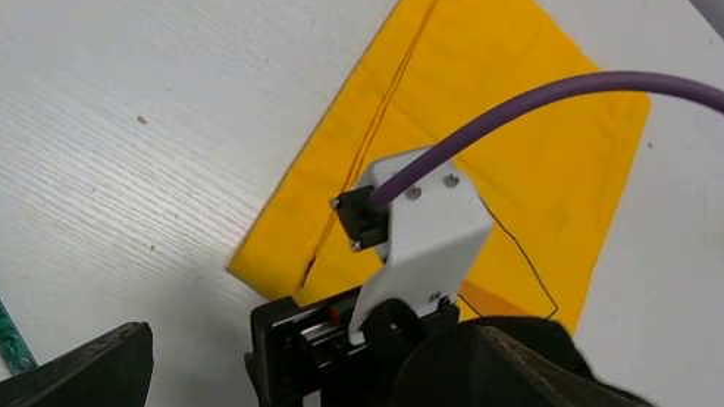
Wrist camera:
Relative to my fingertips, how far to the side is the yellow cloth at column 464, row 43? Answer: 4.7 in to the right
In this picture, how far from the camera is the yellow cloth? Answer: 19.3 in
